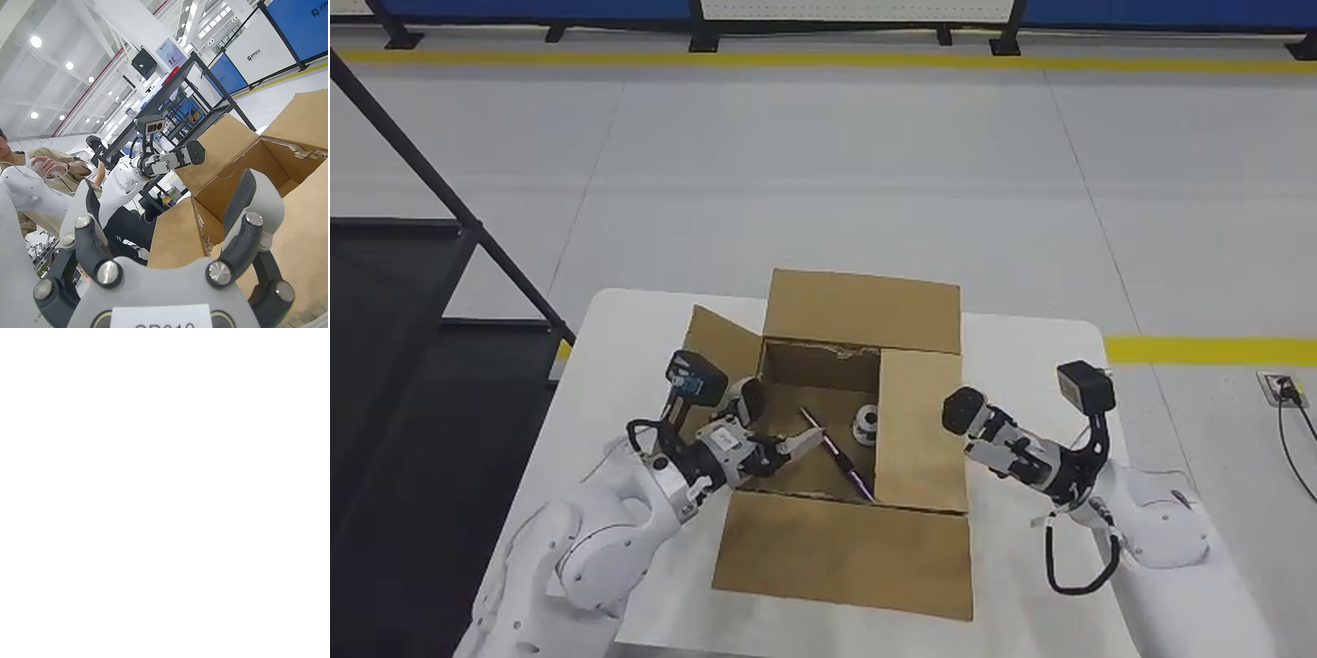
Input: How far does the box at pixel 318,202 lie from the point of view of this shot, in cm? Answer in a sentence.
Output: From the look of it, the box at pixel 318,202 is 15.5 cm from the camera.
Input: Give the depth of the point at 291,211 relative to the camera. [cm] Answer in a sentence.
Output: The estimated depth of the point at 291,211 from the camera is 17.5 cm.
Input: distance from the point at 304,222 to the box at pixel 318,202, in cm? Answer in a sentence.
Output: Going straight from the point at 304,222 to the box at pixel 318,202 covers 3.0 cm.
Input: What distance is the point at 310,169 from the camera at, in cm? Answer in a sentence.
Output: In camera coordinates, the point at 310,169 has a depth of 25.6 cm.
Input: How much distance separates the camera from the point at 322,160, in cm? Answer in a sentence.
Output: The point at 322,160 has a depth from the camera of 20.5 cm.
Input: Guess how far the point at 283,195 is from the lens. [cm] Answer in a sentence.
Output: From where the picture was taken, the point at 283,195 is about 35.3 cm away.
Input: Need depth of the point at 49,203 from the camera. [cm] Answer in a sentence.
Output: From the viewpoint of this photo, the point at 49,203 is 50.7 cm away.
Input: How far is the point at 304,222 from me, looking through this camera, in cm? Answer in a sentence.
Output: The picture puts the point at 304,222 at a depth of 15.4 cm.
